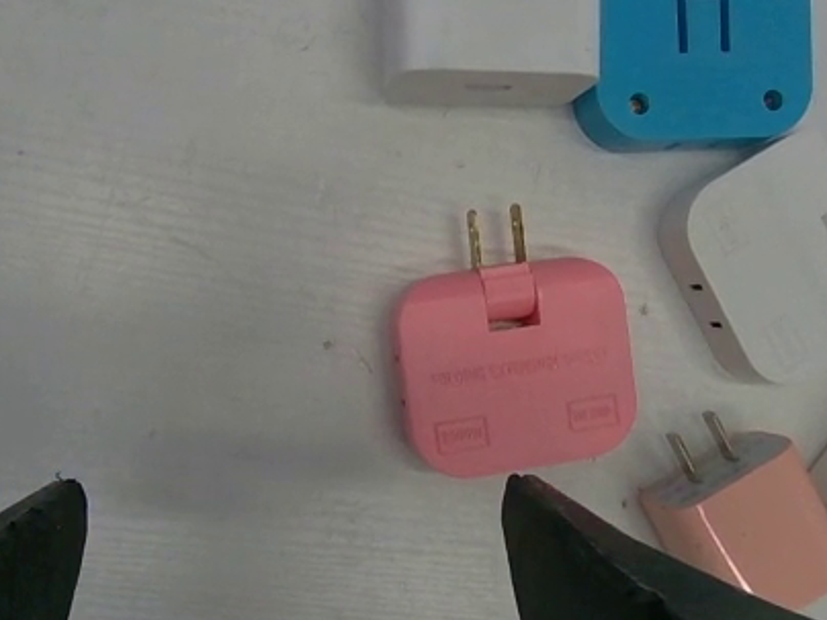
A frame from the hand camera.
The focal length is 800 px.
**Question:** If the camera photo were rotated 360 degrees, which side of the plug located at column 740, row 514 would the pink adapter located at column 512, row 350 appear on: left or right?
**Answer:** left

**Question:** To line the pink adapter up horizontally with the plug in the image, which way should it not slide, right or left?
**Answer:** left

